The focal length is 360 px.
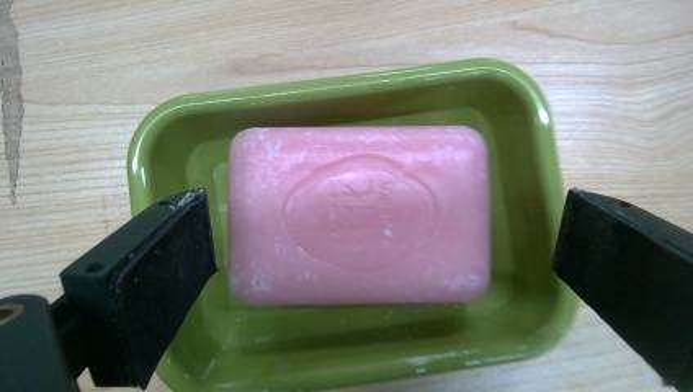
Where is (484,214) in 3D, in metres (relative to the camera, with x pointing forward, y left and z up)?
(0.102, -0.040, -0.005)

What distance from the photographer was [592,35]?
0.15 metres

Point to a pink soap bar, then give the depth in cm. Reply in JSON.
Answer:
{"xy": [360, 214], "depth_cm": 10.0}

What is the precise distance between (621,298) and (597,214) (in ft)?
0.06

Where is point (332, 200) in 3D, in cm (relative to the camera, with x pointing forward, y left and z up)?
(10.1, 0.4, -0.1)

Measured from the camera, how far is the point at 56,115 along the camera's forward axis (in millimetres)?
145

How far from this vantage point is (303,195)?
3.97 inches

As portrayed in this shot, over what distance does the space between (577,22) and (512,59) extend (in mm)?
33

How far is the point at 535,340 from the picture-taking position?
0.10 m

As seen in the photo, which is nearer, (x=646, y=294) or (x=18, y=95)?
(x=646, y=294)

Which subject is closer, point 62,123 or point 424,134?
point 424,134

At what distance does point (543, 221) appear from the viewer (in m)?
0.11

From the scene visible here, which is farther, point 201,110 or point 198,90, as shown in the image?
point 198,90

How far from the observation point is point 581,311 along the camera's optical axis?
0.14 m

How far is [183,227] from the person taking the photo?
76 mm

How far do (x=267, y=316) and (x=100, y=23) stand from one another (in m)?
0.14

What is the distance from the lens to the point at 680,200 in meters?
0.14

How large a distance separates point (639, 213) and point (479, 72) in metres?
0.06

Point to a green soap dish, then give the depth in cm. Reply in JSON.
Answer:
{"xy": [164, 139], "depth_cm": 11.1}
